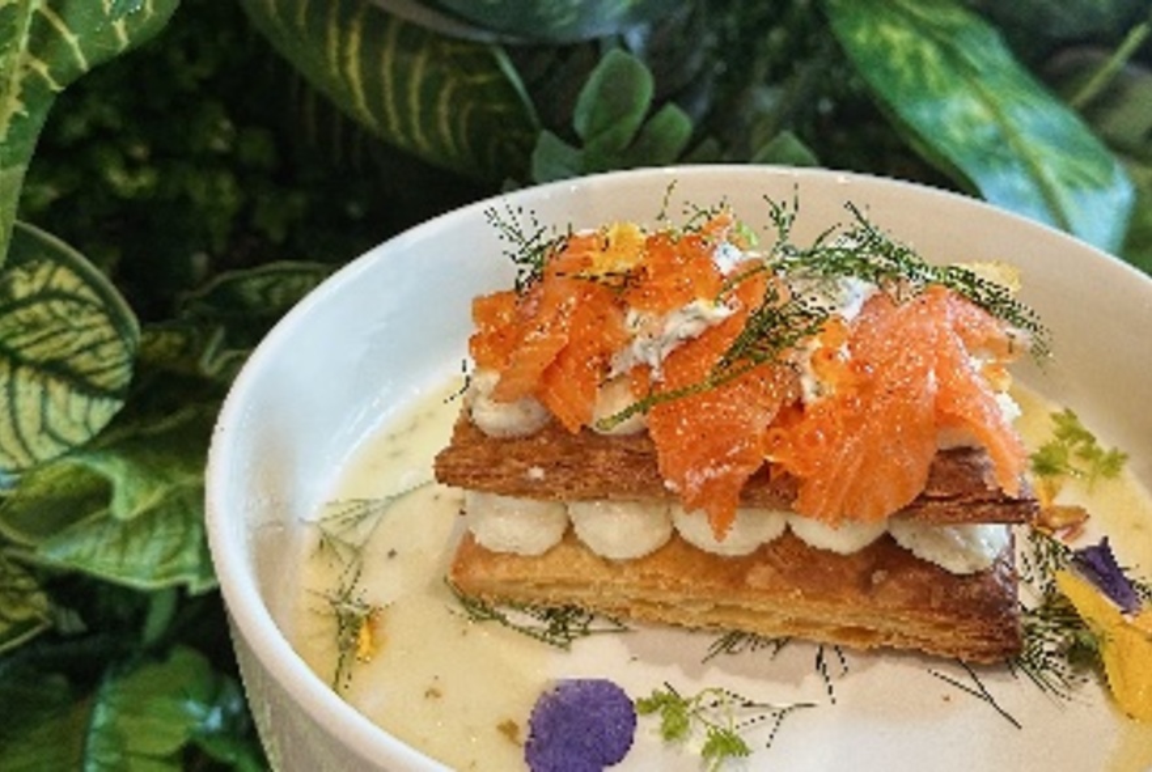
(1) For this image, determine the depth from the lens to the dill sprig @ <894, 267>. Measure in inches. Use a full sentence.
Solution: The camera sees the dill sprig @ <894, 267> at a depth of 18.0 inches.
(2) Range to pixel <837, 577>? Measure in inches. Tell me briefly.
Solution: Pixel <837, 577> is at a depth of 17.3 inches.
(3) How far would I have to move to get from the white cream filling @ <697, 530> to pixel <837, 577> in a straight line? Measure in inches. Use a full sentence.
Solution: Taking depth into account, the white cream filling @ <697, 530> and pixel <837, 577> are 1.1 inches apart.
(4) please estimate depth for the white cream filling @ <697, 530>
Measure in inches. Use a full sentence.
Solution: The image puts the white cream filling @ <697, 530> at a depth of 17.5 inches.
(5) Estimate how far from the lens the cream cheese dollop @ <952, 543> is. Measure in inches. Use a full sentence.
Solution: The camera is separated from the cream cheese dollop @ <952, 543> by 17.3 inches.
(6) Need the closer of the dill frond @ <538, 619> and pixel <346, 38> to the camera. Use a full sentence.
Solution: Between pixel <346, 38> and the dill frond @ <538, 619>, the nearer to the camera turns out to be the dill frond @ <538, 619>.
